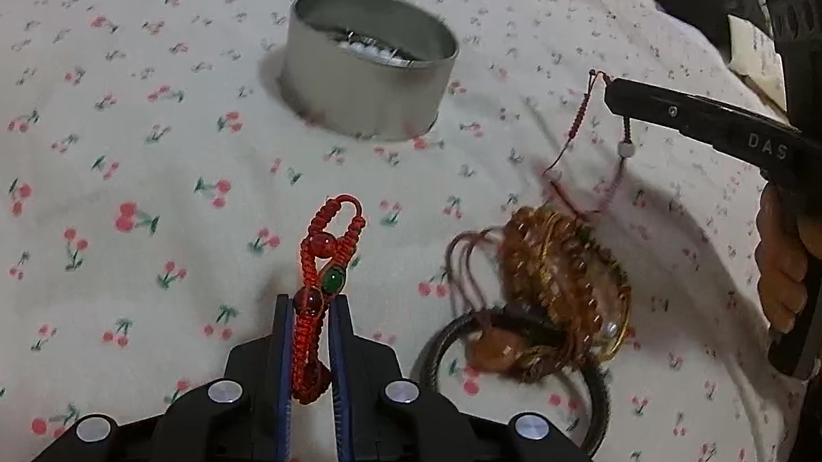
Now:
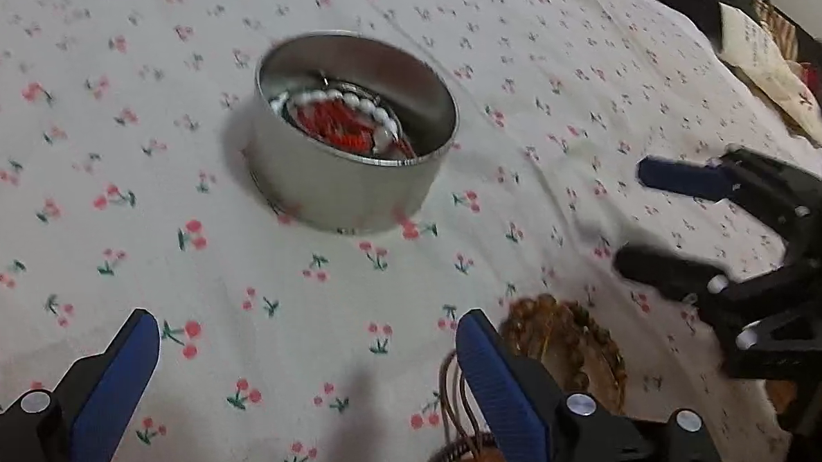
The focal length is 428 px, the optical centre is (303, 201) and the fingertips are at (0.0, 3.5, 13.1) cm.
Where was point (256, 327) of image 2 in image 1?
[280, 188]
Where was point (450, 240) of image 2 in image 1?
[456, 154]
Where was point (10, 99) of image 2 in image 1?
[77, 29]
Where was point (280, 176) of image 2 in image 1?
[308, 91]
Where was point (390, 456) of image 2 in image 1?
[398, 316]
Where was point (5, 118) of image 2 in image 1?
[72, 41]
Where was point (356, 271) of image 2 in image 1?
[370, 161]
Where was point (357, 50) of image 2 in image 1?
[378, 10]
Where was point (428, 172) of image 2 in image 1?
[435, 94]
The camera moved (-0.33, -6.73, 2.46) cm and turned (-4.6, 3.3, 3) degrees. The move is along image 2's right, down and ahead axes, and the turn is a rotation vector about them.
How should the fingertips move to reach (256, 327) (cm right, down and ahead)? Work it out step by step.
In image 1: (280, 188)
Lens distortion: small
Corrected for the turn = (280, 188) rotated by (4.6, -3.3, -3) degrees = (253, 155)
Disparity in y = 155 − 327 = -172 px
Pixels from centre = 155 − 201 = -46 px
Depth = (focal length × move down − pixels from centre × move ahead) / disparity = (428 × (-6.73) − (-46) × 2.46) / (-172) = (-2880.44 − (-113.16)) / (-172) = -2767.28 / (-172) = 16.1 cm
Right of the camera ≈ -1.8 cm
Down from the camera ≈ 4.9 cm
From the fingertips = (right, down, depth) − fingertips = (-1.8, 4.9, 16.1) − (0.0, 3.5, 13.1) = (-1.8, 1.4, 3.0) cm
Between the fingers? no
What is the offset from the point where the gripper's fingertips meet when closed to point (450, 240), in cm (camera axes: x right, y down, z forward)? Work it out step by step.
In image 1: (456, 154)
Lens distortion: small
Corrected for the turn = (456, 154) rotated by (4.6, -3.3, -3) degrees = (427, 113)
Disparity in y = 113 − 240 = -127 px
Pixels from centre = 113 − 201 = -88 px
Depth = (focal length × move down − pixels from centre × move ahead) / disparity = (428 × (-6.73) − (-88) × 2.46) / (-127) = (-2880.44 − (-216.48)) / (-127) = -2663.96 / (-127) = 21.0 cm
Right of the camera ≈ 7.5 cm
Down from the camera ≈ 2.0 cm
From the fingertips = (right, down, depth) − fingertips = (7.5, 2.0, 21.0) − (0.0, 3.5, 13.1) = (7.5, -1.5, 7.9) cm
Between the fingers? no
